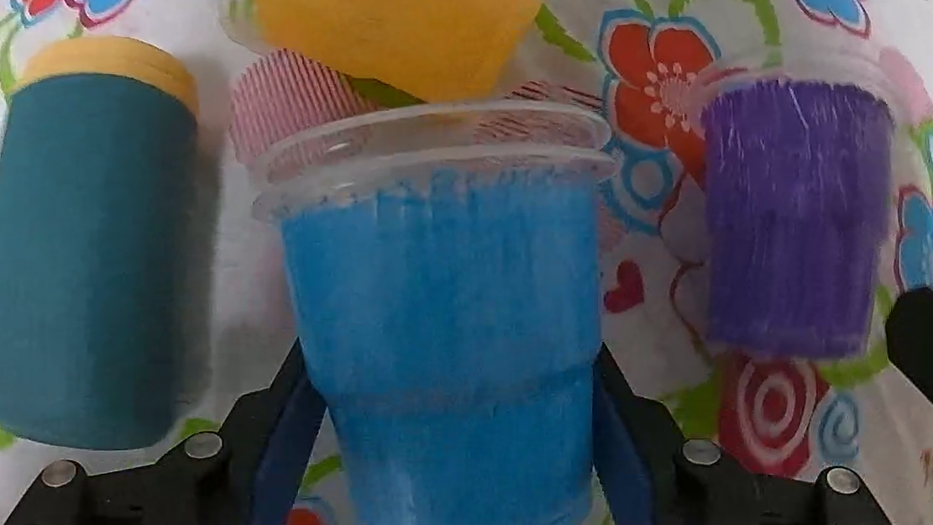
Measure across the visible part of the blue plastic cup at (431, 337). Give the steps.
True size ≈ 5.5 cm
Edges: (302, 344), (599, 329)
Size in pixels = √((599 - 302)² + (344 - 329)²) = 297 px
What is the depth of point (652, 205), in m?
0.16
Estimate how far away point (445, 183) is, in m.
0.08
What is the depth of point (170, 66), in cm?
12.8
